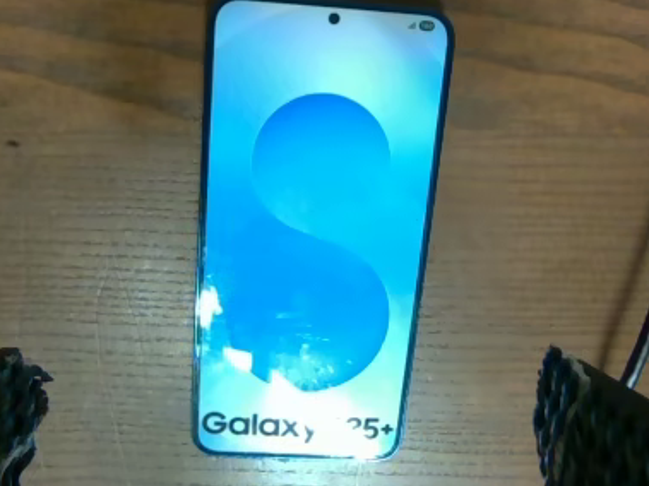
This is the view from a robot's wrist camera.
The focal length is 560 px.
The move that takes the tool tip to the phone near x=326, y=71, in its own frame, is 1 cm right, 3 cm up and 10 cm forward.
